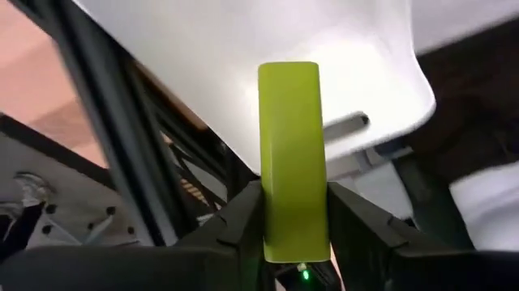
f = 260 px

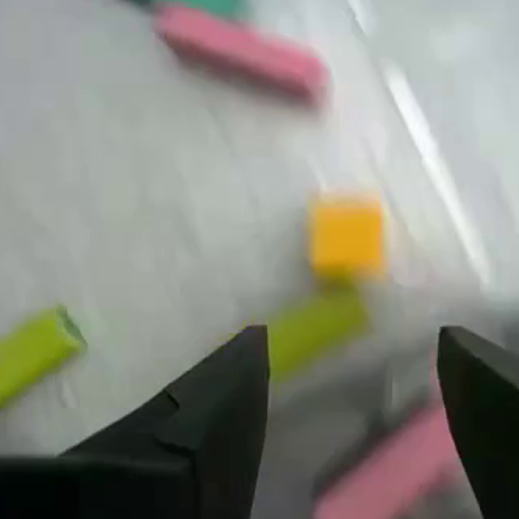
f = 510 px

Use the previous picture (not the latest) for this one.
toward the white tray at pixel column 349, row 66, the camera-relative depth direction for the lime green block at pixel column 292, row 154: farther
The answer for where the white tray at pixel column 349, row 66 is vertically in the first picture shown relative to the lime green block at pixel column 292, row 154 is up.
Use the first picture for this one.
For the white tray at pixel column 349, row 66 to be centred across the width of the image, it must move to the left.
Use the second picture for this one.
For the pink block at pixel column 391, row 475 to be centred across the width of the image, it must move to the left.
